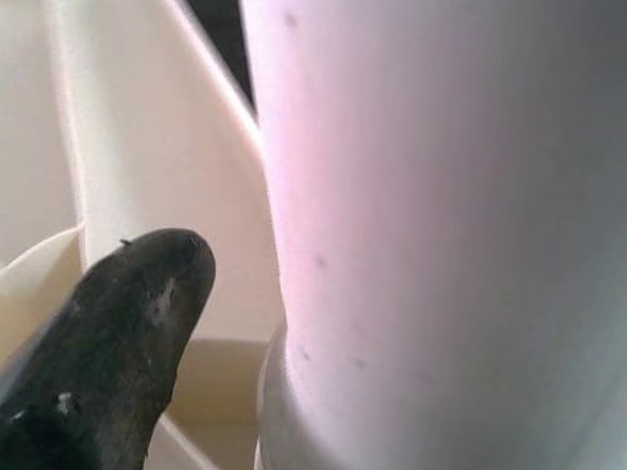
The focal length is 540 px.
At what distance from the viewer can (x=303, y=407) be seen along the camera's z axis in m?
0.072

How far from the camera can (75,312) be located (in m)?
0.068

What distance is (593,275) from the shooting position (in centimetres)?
5.0

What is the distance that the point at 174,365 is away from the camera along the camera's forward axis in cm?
8.1

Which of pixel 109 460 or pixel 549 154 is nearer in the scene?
pixel 549 154

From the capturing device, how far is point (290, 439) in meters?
0.075

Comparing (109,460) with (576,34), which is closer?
(576,34)

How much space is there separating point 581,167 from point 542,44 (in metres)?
0.011

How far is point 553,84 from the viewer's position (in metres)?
0.039

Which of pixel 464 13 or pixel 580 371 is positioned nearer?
pixel 464 13

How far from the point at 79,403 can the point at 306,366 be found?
0.088 ft

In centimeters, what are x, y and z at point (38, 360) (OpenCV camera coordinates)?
(-3.2, 1.4, 6.3)

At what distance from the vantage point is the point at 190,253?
0.089m

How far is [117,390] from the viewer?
0.213 ft

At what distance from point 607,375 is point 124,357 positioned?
0.057 metres

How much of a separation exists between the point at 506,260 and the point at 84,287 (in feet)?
0.181

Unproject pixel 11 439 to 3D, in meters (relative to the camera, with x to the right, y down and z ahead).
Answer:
(-0.031, 0.021, 0.056)

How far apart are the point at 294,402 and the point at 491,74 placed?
5.2 cm

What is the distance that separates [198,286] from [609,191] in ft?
0.213

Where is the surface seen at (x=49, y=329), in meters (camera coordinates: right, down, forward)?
(-0.033, 0.012, 0.068)

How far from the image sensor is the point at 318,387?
0.068 metres
